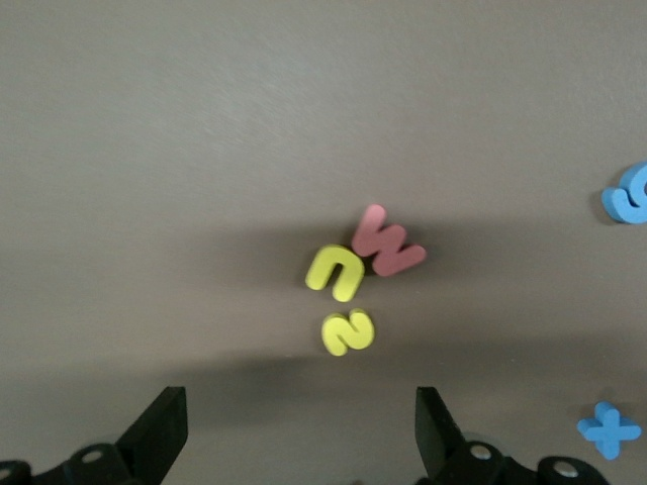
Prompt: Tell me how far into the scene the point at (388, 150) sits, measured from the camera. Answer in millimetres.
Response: 186

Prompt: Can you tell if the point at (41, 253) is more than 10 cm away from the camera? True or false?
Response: True

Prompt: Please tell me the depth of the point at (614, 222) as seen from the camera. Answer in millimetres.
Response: 193

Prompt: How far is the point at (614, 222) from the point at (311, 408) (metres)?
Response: 0.181

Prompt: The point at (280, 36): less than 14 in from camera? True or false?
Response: True

